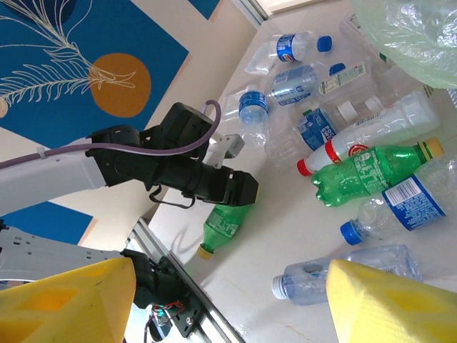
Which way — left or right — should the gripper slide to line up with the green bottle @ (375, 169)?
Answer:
Right.
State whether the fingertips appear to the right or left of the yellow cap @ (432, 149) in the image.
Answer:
Left.
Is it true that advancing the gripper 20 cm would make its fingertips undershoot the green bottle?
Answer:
Yes.
